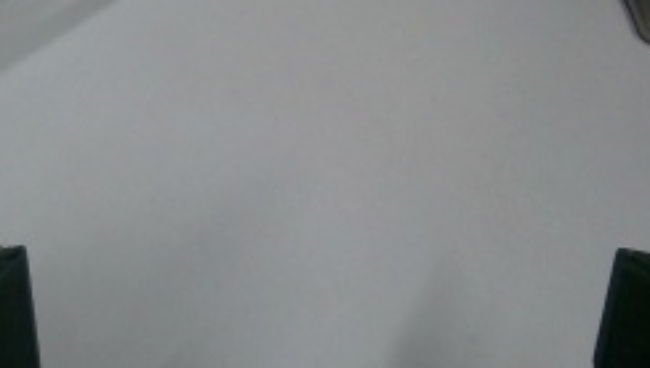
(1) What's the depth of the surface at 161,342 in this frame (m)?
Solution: 0.126 m
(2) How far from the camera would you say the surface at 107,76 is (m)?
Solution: 0.178 m
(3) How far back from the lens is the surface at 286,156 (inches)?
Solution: 6.8 in
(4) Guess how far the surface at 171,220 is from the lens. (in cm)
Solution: 14.8 cm
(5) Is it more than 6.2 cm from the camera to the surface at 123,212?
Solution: yes
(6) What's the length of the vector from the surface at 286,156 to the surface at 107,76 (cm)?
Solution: 6.3 cm
